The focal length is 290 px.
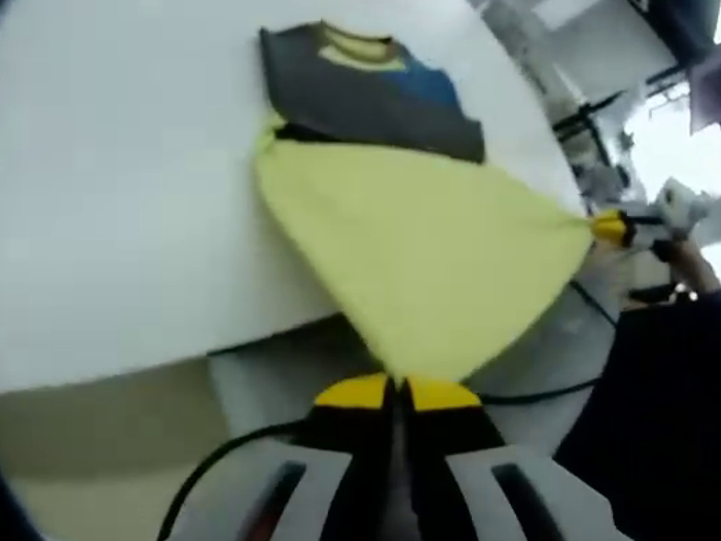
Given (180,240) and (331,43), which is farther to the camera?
(331,43)

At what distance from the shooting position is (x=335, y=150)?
25.7 centimetres

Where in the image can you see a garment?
[411, 248]

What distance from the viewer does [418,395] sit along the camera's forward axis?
9.0 cm

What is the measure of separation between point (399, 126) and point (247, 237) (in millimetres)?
220

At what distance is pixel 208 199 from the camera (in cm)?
20.5

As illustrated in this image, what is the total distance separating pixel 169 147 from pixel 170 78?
0.287 ft

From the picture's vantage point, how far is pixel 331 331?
0.23 meters

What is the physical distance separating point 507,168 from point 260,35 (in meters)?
0.44

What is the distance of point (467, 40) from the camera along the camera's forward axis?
560 mm

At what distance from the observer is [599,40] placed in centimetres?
232.9

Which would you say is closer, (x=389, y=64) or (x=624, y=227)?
(x=624, y=227)

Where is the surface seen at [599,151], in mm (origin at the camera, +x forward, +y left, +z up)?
(648, -753, 373)

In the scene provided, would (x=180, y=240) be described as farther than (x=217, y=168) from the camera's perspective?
No

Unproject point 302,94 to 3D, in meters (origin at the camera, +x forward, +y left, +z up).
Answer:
(0.254, 0.063, 0.174)

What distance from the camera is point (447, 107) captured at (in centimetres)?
37.9

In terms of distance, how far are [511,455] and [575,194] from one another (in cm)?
84.6

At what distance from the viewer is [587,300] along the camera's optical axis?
0.25 metres
